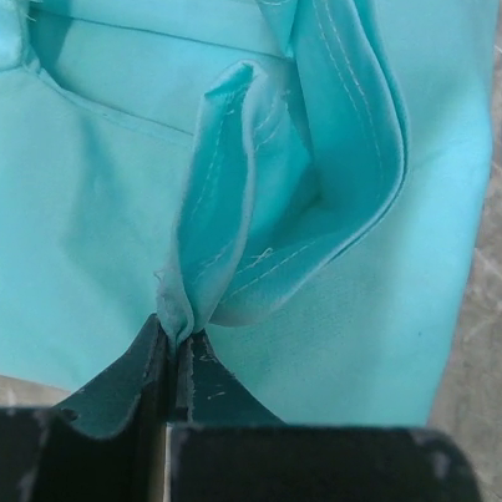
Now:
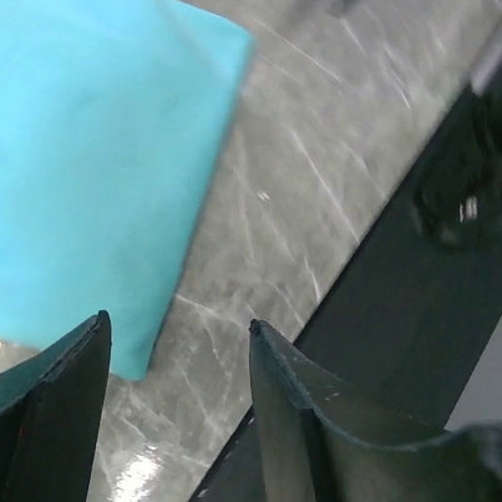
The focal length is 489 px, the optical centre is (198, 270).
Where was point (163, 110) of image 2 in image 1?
out of view
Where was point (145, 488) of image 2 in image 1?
out of view
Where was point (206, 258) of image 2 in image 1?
out of view
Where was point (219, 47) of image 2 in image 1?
out of view
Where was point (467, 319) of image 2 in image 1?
out of view
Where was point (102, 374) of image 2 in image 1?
on the gripper
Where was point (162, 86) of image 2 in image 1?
out of view
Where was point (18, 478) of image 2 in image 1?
on the gripper
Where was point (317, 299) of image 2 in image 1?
out of view
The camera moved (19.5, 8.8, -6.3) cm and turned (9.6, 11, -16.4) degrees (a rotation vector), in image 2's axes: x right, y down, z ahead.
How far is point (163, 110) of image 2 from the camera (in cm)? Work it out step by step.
In image 1: out of view, so can't triangulate
Depth ~ 30.5 cm
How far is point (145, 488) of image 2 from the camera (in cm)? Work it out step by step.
In image 1: out of view, so can't triangulate
Depth ~ 28.9 cm
